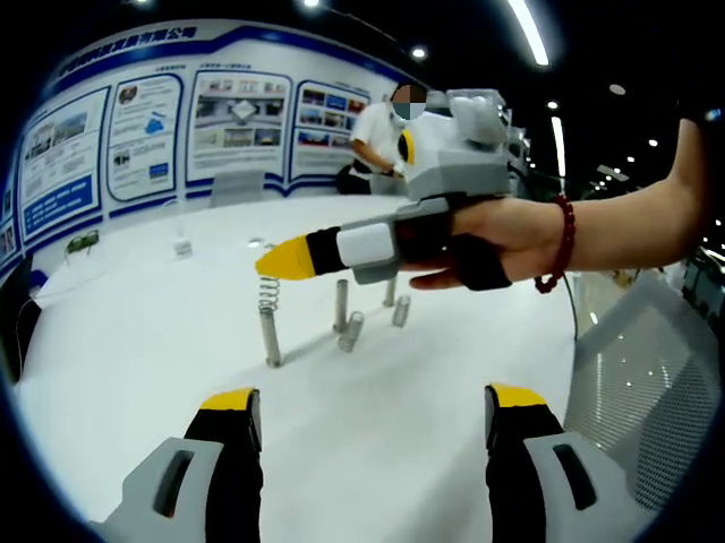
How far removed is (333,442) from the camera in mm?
137

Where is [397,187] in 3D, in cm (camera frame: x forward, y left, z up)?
(159.9, -20.2, 63.6)

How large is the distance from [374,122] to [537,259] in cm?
158.8

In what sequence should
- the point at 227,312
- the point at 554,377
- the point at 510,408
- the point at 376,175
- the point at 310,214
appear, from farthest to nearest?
the point at 376,175 → the point at 310,214 → the point at 227,312 → the point at 554,377 → the point at 510,408

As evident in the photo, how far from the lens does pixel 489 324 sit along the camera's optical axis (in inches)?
11.33

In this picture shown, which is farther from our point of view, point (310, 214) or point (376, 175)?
point (376, 175)

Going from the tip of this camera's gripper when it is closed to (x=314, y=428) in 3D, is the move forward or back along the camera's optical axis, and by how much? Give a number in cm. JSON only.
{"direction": "forward", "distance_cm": 3.1}

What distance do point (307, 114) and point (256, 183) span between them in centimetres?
106.9

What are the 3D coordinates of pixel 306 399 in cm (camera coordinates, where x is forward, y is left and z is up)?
(16.9, 4.9, -9.7)

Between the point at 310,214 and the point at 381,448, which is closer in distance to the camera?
the point at 381,448

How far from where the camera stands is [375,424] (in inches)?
6.09

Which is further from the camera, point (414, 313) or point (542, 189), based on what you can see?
point (542, 189)

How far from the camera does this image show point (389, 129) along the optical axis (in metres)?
1.40

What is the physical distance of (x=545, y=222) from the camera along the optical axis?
12.3cm

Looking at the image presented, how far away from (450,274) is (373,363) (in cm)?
10.8

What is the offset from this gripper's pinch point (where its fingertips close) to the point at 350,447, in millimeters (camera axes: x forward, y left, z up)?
(20, 16, -59)

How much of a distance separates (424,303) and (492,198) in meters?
0.21

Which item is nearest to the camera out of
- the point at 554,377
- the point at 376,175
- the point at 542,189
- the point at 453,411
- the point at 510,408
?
the point at 510,408

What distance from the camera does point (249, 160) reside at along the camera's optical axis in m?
1.80

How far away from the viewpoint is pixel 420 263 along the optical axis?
0.568 feet

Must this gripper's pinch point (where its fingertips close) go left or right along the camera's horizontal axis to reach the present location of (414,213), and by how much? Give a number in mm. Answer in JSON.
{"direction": "right", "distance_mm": 22}

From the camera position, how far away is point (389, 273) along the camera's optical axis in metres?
0.16

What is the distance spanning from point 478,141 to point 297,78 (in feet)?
8.29

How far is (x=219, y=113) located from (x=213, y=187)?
2.339 ft

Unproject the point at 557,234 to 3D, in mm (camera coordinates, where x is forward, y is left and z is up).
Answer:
(123, -127, 29)

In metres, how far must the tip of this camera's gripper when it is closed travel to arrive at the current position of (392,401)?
0.08

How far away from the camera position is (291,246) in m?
0.14
